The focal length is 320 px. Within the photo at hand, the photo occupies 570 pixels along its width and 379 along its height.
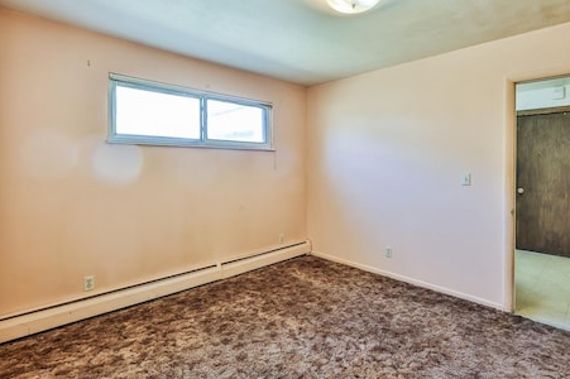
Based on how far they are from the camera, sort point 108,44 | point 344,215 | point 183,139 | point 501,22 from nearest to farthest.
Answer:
point 501,22 → point 108,44 → point 183,139 → point 344,215

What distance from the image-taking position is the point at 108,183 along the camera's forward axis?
2963 millimetres

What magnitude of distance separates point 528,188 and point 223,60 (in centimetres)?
472

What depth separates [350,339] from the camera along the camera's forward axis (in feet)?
8.11

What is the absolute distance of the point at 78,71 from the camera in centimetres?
275

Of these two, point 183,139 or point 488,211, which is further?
point 183,139

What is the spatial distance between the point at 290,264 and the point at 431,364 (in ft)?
7.50

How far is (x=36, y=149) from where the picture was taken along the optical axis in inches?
102

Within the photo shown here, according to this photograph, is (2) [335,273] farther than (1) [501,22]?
Yes

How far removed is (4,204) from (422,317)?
134 inches

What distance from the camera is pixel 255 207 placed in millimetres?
4103

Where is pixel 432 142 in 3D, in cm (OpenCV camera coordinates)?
(155, -50, 326)

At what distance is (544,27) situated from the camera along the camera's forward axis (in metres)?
2.45

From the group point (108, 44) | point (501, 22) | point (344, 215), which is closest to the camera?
point (501, 22)

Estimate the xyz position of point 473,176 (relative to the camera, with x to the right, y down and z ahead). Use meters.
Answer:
(1.80, -0.13, 2.99)

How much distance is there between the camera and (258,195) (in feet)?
13.5

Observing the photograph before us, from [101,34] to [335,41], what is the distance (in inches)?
81.5

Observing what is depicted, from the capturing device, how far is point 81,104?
2770 mm

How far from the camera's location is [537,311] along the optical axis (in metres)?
2.83

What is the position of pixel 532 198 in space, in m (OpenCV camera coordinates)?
(3.70, 0.13, 4.66)

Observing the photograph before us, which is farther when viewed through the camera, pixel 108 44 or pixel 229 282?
pixel 229 282

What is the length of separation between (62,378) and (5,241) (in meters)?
1.13

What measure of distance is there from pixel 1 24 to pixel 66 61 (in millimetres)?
430
